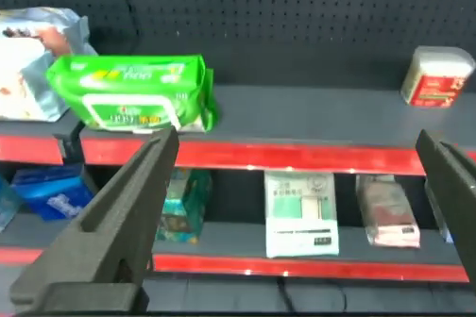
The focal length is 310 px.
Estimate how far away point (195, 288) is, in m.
1.11
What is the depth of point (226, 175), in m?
0.94
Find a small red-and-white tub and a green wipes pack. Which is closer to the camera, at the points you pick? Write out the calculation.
Small red-and-white tub: pixel (438, 76), depth ≈ 47.4 cm
Green wipes pack: pixel (133, 92), depth ≈ 39.7 cm
Comparison: 39.7 < 47.4
Closer to the camera: green wipes pack
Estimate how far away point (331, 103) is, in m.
0.52
